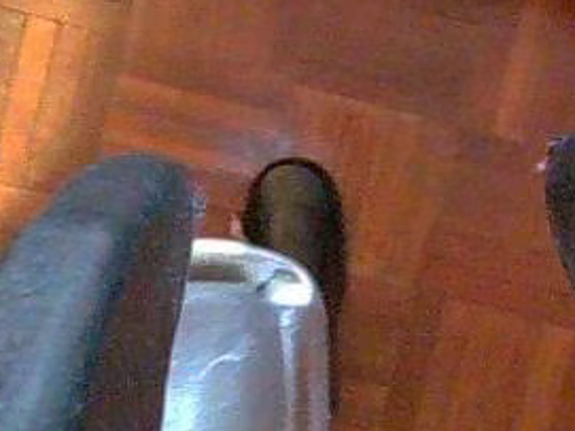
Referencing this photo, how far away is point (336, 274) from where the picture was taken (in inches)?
25.72

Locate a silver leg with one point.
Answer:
(228, 425)

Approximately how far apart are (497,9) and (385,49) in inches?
3.66

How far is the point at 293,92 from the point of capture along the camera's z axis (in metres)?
0.655

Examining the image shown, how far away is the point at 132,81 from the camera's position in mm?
670

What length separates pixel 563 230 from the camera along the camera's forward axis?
98mm

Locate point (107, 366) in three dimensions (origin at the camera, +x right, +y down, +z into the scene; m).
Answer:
(-0.013, 0.011, 0.067)

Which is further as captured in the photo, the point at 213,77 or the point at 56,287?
the point at 213,77

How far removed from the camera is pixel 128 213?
0.079 meters

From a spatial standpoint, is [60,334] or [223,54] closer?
[60,334]

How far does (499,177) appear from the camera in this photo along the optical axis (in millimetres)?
649

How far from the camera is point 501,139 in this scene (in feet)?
2.109

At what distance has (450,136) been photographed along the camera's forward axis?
645 millimetres

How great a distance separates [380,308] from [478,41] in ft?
0.742

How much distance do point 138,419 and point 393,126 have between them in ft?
1.929

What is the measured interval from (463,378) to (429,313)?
0.061m

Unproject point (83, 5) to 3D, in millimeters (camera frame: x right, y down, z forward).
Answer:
(-159, -165, 665)
